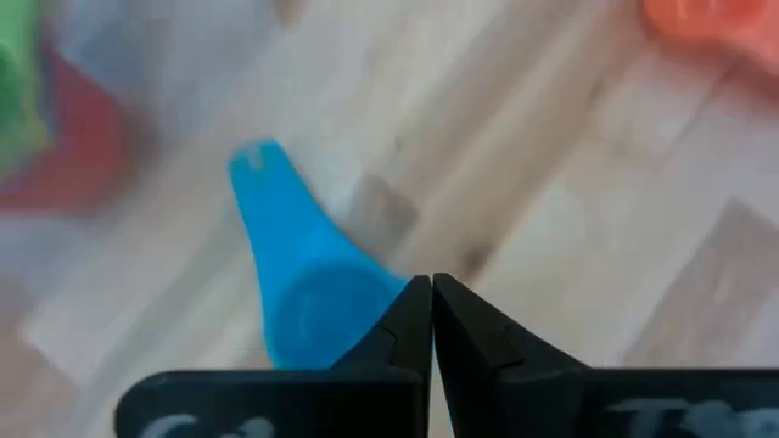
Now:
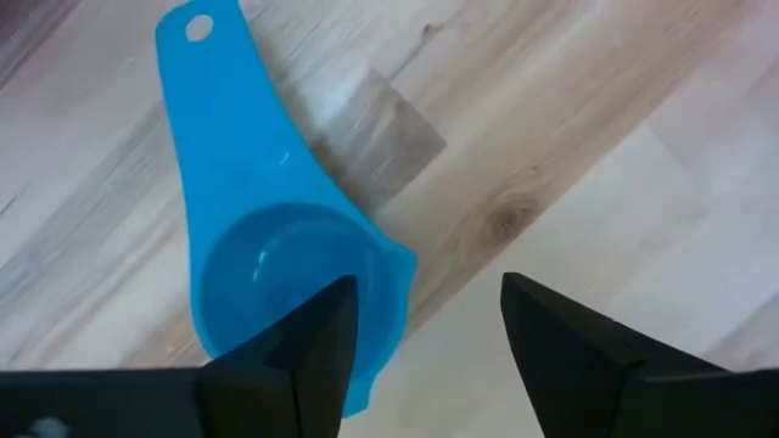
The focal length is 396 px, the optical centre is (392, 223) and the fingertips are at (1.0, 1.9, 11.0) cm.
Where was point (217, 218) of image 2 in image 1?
[279, 277]
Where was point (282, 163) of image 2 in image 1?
[319, 239]
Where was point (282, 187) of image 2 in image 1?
[320, 255]
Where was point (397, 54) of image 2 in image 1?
[381, 159]
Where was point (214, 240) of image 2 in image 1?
[279, 291]
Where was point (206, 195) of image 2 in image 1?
[271, 266]
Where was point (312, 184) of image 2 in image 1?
[339, 250]
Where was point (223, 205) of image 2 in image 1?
[282, 271]
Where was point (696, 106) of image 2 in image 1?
[582, 169]
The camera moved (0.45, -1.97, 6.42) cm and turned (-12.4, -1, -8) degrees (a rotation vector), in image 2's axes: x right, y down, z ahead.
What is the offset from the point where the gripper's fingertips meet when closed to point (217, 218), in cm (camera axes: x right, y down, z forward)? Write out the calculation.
Same point in image 1: (279, 277)
Lens distortion: small
Corrected for the turn = (279, 277) rotated by (12.4, 1, 8) degrees = (286, 175)
Shift in x = 286 − 217 = 69 px
Pixels from centre = 286 − 392 = -106 px
Depth = (focal length × move right − pixels from centre × move ahead) / shift = (396 × 0.45 − (-106) × 6.42) / 69 = (178.2 − (-680.52)) / 69 = 858.72 / 69 = 12.4 cm
Right of the camera = (x − centre x) × depth / focal length = (217 − 392) × 12.4 / 396 = -5.5 cm
Down from the camera = (y − centre y) × depth / focal length = (218 − 223) × 12.4 / 396 = -0.2 cm
Offset = (right, down, depth) − fingertips = (-5.5, -0.2, 12.4) − (1.0, 1.9, 11.0) = (-6.5, -2.1, 1.4) cm
Between the fingers? no
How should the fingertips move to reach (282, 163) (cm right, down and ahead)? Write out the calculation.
Same point in image 1: (319, 239)
Lens distortion: small
Corrected for the turn = (319, 239) rotated by (12.4, 1, 8) degrees = (329, 143)
Shift in x = 329 − 282 = 47 px
Pixels from centre = 329 − 392 = -63 px
Depth = (focal length × move right − pixels from centre × move ahead) / shift = (396 × 0.45 − (-63) × 6.42) / 47 = (178.2 − (-404.46)) / 47 = 582.66 / 47 = 12.4 cm
Right of the camera = (x − centre x) × depth / focal length = (282 − 392) × 12.4 / 396 = -3.4 cm
Down from the camera = (y − centre y) × depth / focal length = (163 − 223) × 12.4 / 396 = -1.9 cm
Offset = (right, down, depth) − fingertips = (-3.4, -1.9, 12.4) − (1.0, 1.9, 11.0) = (-4.4, -3.8, 1.4) cm
Between the fingers? no
